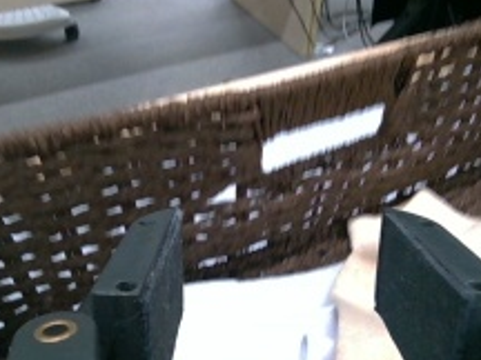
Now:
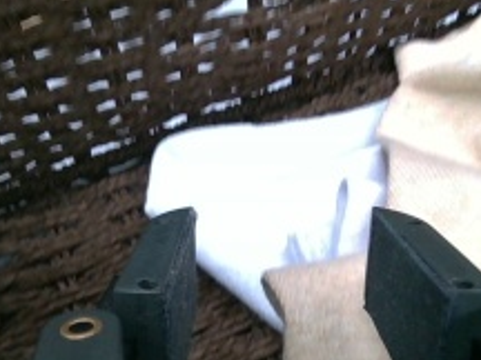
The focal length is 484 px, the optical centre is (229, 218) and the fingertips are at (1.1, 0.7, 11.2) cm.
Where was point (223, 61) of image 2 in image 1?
[215, 233]
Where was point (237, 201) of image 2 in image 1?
[222, 345]
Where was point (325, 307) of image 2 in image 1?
out of view
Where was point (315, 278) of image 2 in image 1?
out of view
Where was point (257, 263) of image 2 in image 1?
out of view
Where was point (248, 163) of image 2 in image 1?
[231, 313]
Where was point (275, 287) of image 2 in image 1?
out of view
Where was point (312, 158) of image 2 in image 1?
[282, 311]
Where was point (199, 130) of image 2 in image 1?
[193, 284]
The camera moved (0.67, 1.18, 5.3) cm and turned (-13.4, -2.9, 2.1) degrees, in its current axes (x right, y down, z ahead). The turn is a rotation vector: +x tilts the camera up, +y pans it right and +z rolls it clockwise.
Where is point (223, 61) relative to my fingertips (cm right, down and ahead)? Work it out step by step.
In image 1: (215, 233)
Lens distortion: small
Without the rotation = (215, 233) rotated by (13.4, 2.9, -2.1) degrees = (238, 119)
Shift in y = 119 - 61 = 58 px
Pixels from centre = 119 - 218 = -99 px
Depth = (focal length · move down - pixels from centre · move ahead) / shift = (484 · 1.18 - (-99) · 5.3) / 58 = (571.12 - (-524.7)) / 58 = 1095.82 / 58 = 18.9 cm
Right of the camera = (x - centre x) · depth / focal length = (223 - 229) · 18.9 / 484 = -0.2 cm
Down from the camera = (y - centre y) · depth / focal length = (61 - 218) · 18.9 / 484 = -6.1 cm
Offset = (right, down, depth) - fingertips = (-0.2, -6.1, 18.9) - (1.1, 0.7, 11.2) = (-1.3, -6.8, 7.7) cm
Would closing now pinch that exact spot? no
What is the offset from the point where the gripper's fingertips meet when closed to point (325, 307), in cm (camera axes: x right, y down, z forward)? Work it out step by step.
In image 1: out of view, so can't triangulate
Depth ≈ 11.7 cm
Right of the camera = (x - centre x) · depth / focal length = (325 - 229) · 11.7 / 484 = 2.3 cm
Down from the camera = (y - centre y) · depth / focal length = (307 - 218) · 11.7 / 484 = 2.2 cm
Offset = (right, down, depth) - fingertips = (2.3, 2.2, 11.7) - (1.1, 0.7, 11.2) = (1.2, 1.5, 0.5) cm
Would closing now pinch that exact spot? maybe
